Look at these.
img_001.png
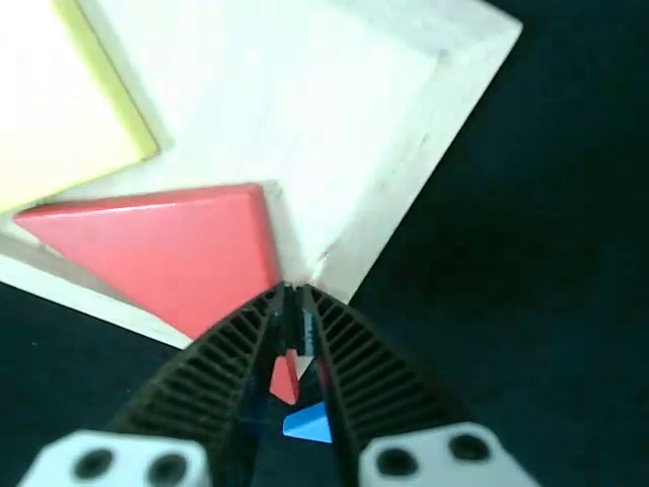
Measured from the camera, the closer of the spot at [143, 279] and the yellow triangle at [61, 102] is the yellow triangle at [61, 102].
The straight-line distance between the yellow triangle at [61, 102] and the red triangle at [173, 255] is 49 mm.
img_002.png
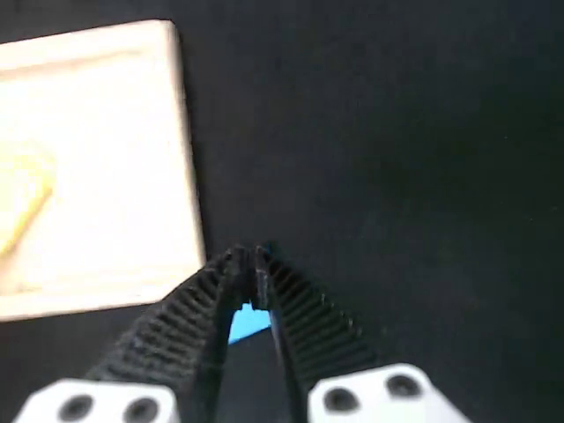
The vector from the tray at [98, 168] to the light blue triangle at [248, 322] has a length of 99 mm.
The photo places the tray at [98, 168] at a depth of 185 mm.
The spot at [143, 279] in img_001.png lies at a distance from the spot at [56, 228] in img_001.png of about 28 mm.
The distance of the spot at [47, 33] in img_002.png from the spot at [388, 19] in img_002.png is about 150 mm.
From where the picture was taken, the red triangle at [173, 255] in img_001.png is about 136 mm away.
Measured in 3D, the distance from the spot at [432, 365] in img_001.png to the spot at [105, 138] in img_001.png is 124 mm.
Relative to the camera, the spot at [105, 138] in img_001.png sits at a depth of 119 mm.
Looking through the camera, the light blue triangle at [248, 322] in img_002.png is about 186 mm away.
